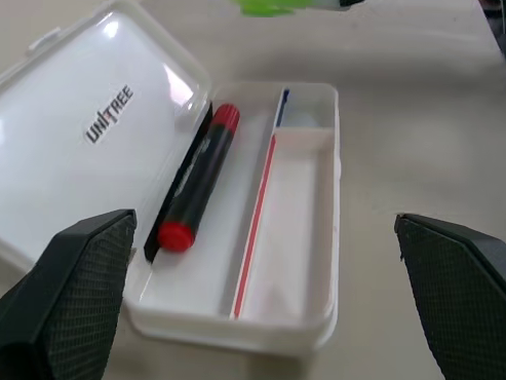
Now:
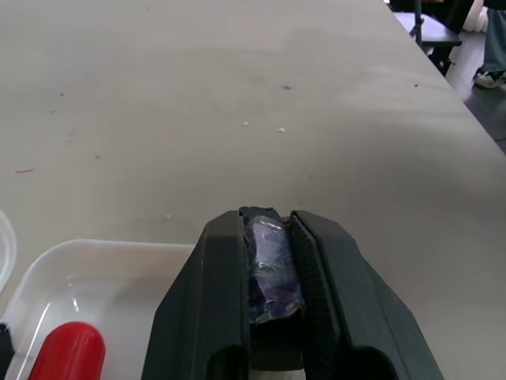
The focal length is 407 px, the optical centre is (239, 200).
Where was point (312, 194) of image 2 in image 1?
[376, 75]
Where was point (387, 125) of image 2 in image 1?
[437, 43]
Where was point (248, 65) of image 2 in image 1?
[346, 14]
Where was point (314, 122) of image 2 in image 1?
[386, 43]
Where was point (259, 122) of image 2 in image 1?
[349, 45]
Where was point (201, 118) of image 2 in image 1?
[314, 44]
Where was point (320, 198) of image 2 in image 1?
[380, 77]
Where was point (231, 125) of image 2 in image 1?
[332, 47]
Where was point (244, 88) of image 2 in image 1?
[342, 28]
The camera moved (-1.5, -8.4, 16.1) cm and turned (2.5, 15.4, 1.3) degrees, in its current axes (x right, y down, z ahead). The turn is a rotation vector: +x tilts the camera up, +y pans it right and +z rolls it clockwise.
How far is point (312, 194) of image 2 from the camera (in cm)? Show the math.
In image 1: (376, 75)
Lens distortion: small
Without the rotation = (376, 75) rotated by (-2.5, -15.4, -1.3) degrees = (258, 98)
Parallax in y = 98 − 194 = -96 px
Pixels from centre = 98 − 200 = -102 px
Depth = (focal length × move down − pixels from centre × move ahead) / parallax = (407 × (-8.4) − (-102) × 16.1) / (-96) = (-3418.8 − (-1642.2)) / (-96) = -1776.6 / (-96) = 18.5 cm
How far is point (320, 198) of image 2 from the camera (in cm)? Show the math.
In image 1: (380, 77)
Lens distortion: small
Without the rotation = (380, 77) rotated by (-2.5, -15.4, -1.3) degrees = (262, 100)
Parallax in y = 100 − 198 = -98 px
Pixels from centre = 100 − 200 = -100 px
Depth = (focal length × move down − pixels from centre × move ahead) / parallax = (407 × (-8.4) − (-100) × 16.1) / (-98) = (-3418.8 − (-1610)) / (-98) = -1808.8 / (-98) = 18.5 cm
